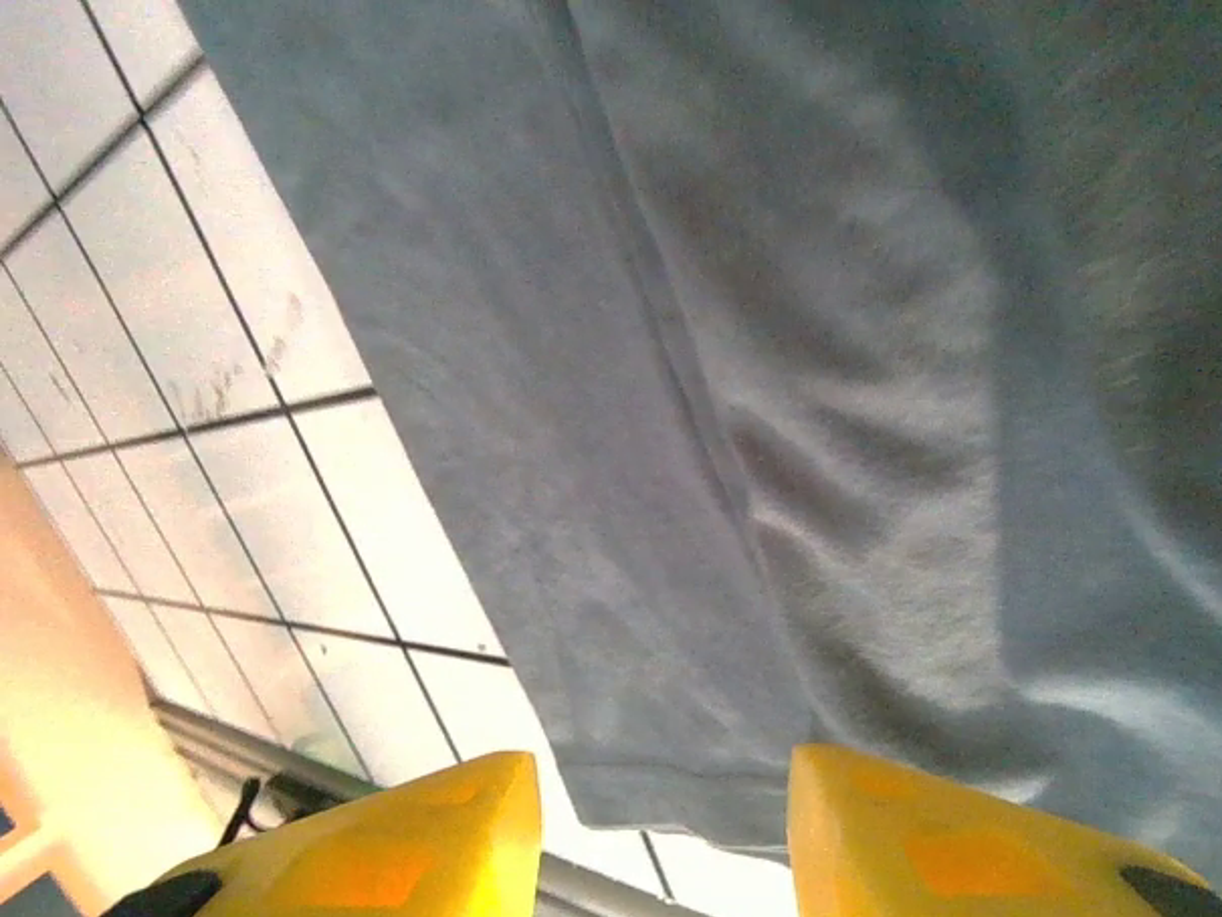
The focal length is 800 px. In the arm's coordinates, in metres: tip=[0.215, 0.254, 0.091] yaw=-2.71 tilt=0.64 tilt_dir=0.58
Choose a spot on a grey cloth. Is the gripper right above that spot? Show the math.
Grey cloth: pixel (823, 348)
Spot straight below the gripper: (918, 487)
Gap right in the picture ≈ -0.021 m
Gap up in the picture ≈ 0.023 m
Picture right, in the arm's axes = (cos(yaw), sin(yaw)) = (cos(-2.71), sin(-2.71)) = (-0.908, -0.418)
Picture up, in the arm's axes = (-sin(yaw), cos(yaw)) = (0.418, -0.908)
Move = gap right × picture right + gap up × picture up = -0.021 × (-0.908, -0.418) + 0.023 × (0.418, -0.908) = (0.029, -0.012) m
New position = tip + move = (0.215, 0.254) + (0.029, -0.012) = (0.244, 0.242) m
Length of the move = √(0.029² + (-0.012)²) = 0.031 m
Lined up (within 0.02 m)? 0.031 ≥ 0.02, so no
